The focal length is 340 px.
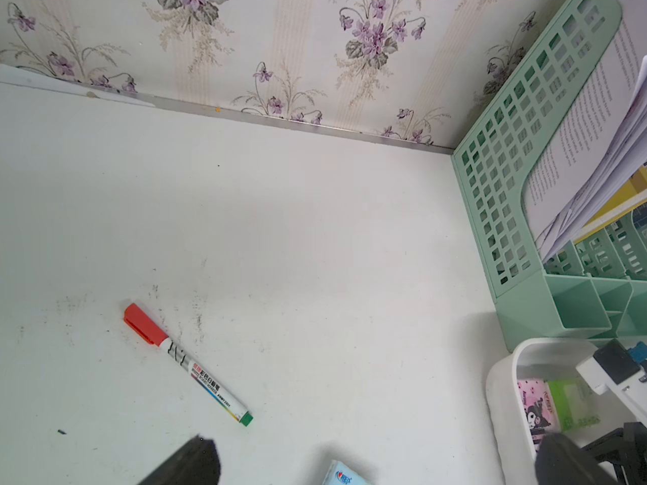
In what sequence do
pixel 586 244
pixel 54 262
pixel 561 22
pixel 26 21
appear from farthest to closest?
1. pixel 586 244
2. pixel 26 21
3. pixel 561 22
4. pixel 54 262

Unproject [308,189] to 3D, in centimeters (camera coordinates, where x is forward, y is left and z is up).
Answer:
(45.5, 1.5, 6.3)

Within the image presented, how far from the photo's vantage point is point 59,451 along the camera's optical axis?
10.96 inches

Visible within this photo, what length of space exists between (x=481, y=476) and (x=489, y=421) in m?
0.055

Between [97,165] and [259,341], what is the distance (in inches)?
9.60

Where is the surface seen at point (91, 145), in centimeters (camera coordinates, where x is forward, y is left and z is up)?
(41.3, 24.0, 9.4)

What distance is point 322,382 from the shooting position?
339 millimetres

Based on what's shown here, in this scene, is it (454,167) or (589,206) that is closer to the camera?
(589,206)

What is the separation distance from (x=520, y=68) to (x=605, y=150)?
0.207 m

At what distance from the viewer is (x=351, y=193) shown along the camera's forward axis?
1.544ft

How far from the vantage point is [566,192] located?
1.090 ft

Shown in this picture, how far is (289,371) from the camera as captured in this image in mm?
337

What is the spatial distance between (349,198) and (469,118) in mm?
284

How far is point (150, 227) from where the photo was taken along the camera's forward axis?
1.250 ft

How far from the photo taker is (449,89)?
0.521m

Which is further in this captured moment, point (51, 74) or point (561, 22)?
point (51, 74)

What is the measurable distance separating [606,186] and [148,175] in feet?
1.545

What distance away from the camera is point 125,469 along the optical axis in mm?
279

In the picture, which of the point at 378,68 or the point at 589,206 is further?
the point at 378,68

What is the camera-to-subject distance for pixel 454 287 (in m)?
0.434

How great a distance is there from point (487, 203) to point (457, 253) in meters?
0.084

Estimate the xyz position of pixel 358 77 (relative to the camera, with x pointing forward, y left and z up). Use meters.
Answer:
(0.494, -0.055, 0.219)

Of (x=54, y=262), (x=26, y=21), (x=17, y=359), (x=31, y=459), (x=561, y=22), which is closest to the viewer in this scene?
(x=31, y=459)
